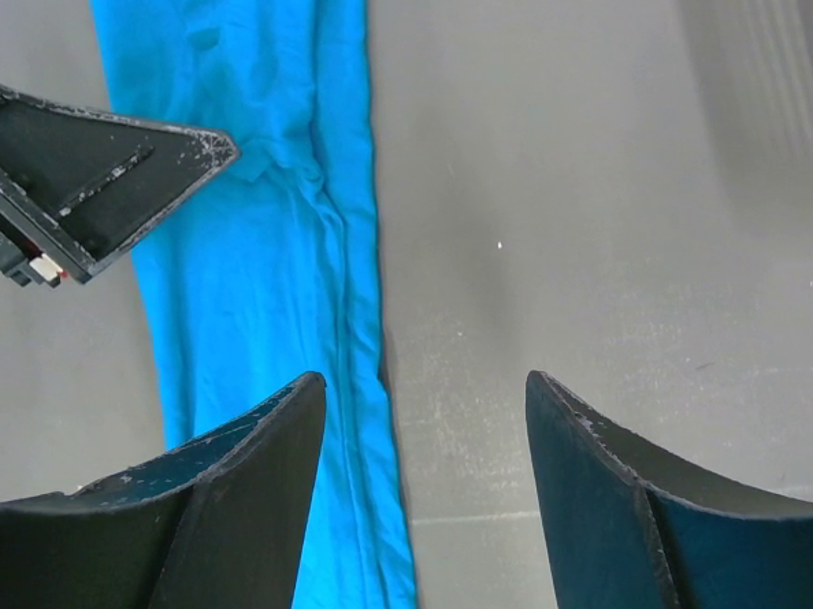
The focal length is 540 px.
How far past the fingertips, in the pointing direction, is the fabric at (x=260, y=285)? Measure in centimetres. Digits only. 11.9
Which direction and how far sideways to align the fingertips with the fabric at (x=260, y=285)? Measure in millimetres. 93 left
